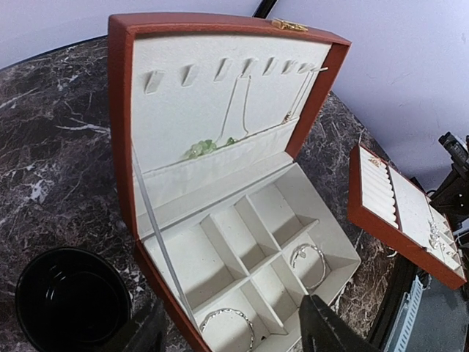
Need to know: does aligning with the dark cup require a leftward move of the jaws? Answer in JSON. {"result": true}
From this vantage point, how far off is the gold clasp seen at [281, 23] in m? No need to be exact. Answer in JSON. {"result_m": 0.14}
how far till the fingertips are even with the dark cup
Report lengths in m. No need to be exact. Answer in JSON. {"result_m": 0.06}
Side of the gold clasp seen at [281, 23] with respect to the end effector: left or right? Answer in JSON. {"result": "right"}
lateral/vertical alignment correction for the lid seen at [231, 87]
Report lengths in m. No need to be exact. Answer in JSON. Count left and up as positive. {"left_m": 0.00, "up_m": 0.07}
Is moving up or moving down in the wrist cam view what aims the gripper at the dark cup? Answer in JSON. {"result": "down"}
